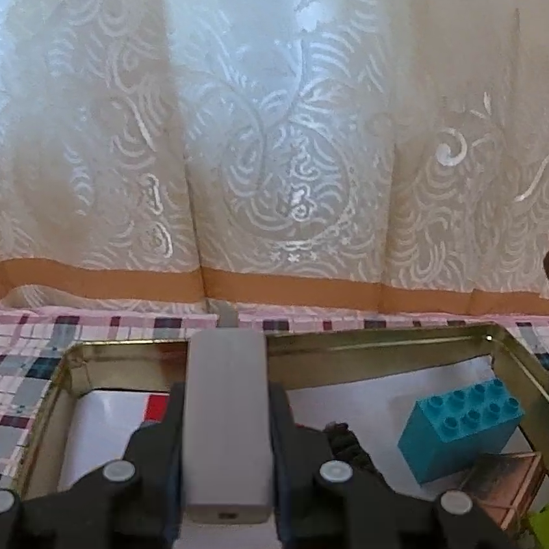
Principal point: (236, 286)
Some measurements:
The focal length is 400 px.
Q: Give the position of the grey power bank in the camera frame (x right, y up, z backward), in centimetres.
A: (0.0, -3.0, -9.0)
